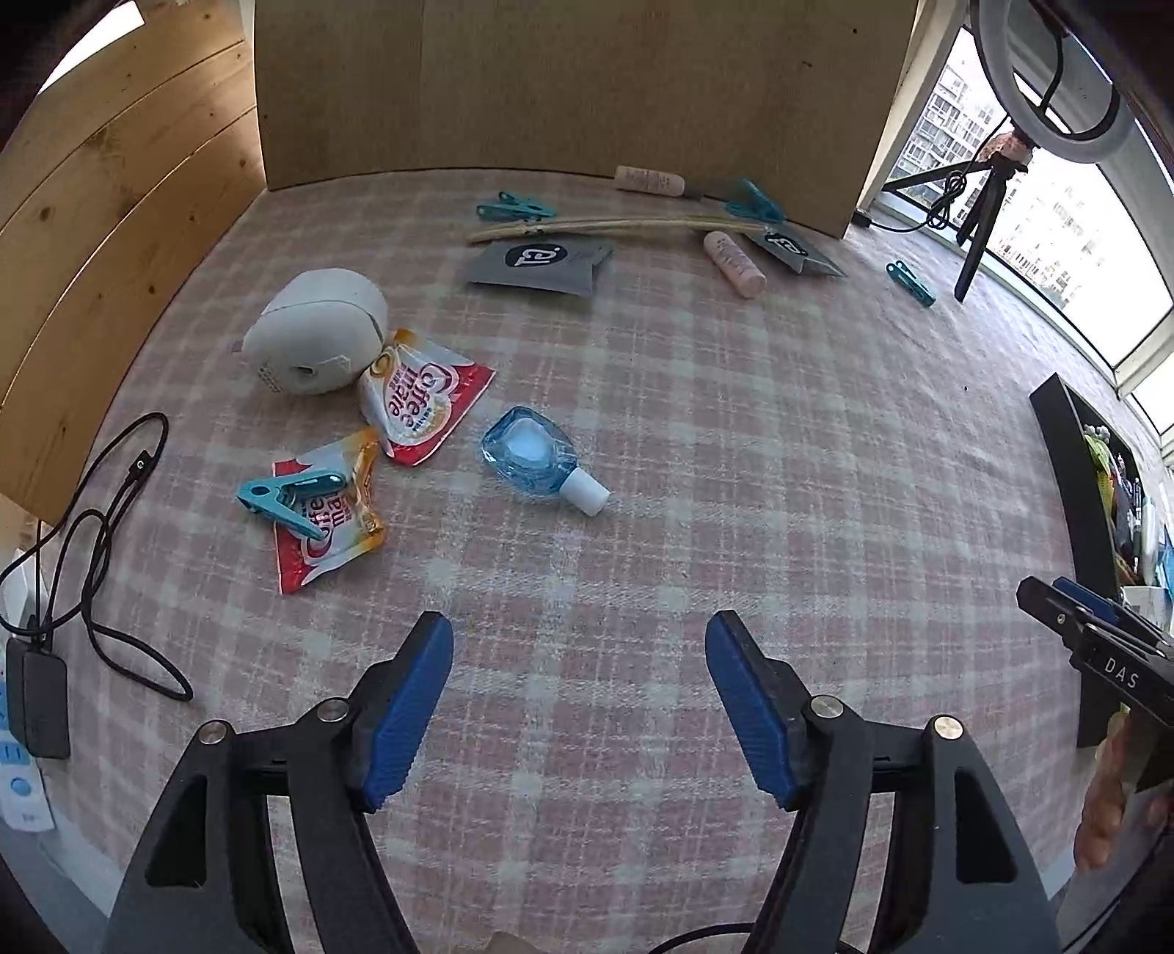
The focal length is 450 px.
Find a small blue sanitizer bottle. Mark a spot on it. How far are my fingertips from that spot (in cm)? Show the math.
Where the fingertips would meet: pixel (580, 614), depth ~ 13.1 cm
Small blue sanitizer bottle: pixel (539, 456), depth ~ 17.9 cm
Forward = object depth - fingertip depth = 17.9 - 13.1 = 4.8 cm
Right of the fingertips ~ -1.6 cm
Down from the fingertips ~ -5.1 cm
Total distance = sqrt(forward**2 + right**2 + down**2) = sqrt(4.8**2 + (-1.6)**2 + (-5.1)**2) = 7.2 cm
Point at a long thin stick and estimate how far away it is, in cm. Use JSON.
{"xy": [609, 224], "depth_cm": 25.2}
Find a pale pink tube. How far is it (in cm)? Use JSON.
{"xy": [734, 265], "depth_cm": 24.5}
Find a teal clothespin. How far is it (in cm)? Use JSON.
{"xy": [290, 500], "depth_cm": 16.6}
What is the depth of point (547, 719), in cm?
15.3
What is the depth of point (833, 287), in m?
0.278
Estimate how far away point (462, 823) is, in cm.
13.3
